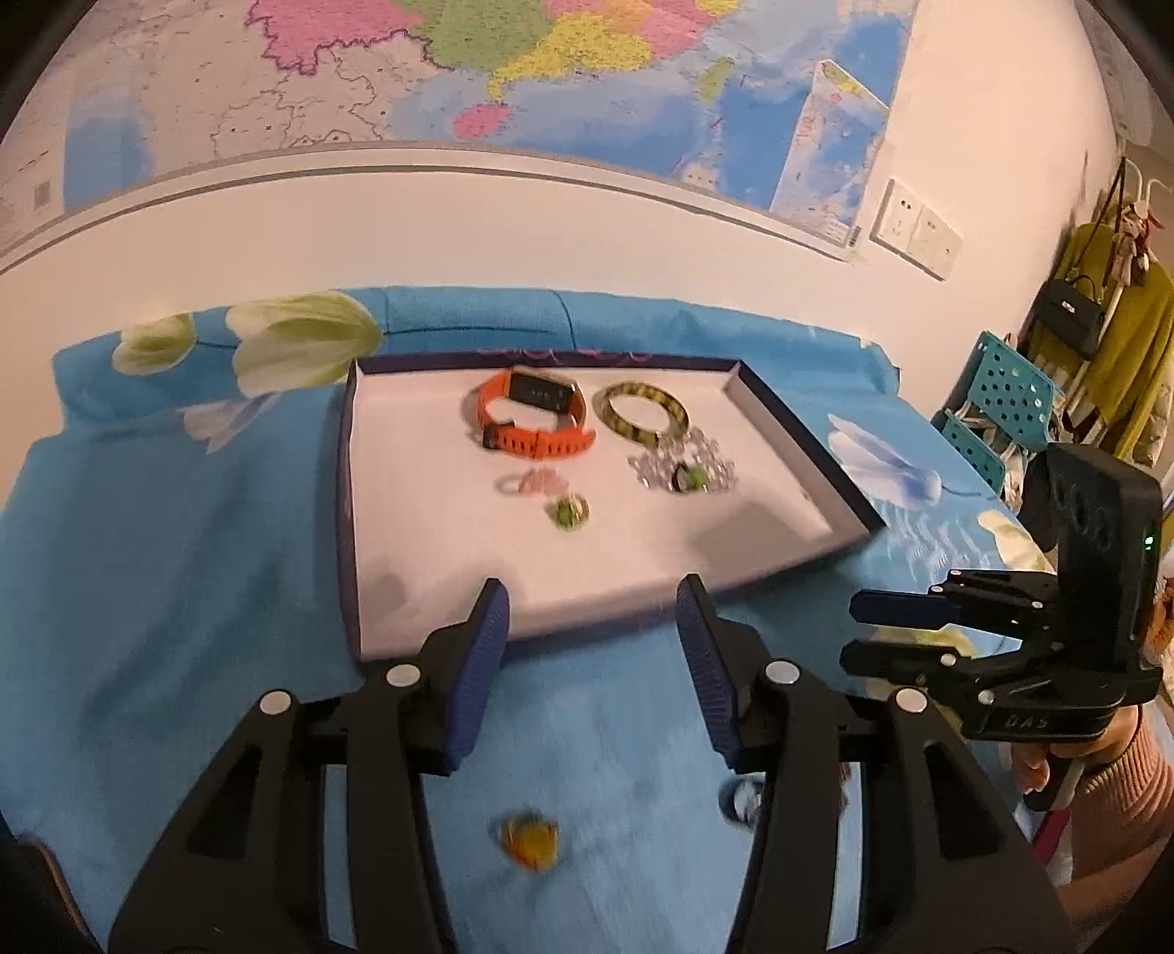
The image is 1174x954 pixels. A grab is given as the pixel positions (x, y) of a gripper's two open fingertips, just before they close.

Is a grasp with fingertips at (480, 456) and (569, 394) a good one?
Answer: Yes

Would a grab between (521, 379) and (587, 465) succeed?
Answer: No

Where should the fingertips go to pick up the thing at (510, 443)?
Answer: [[462, 407], [608, 435]]

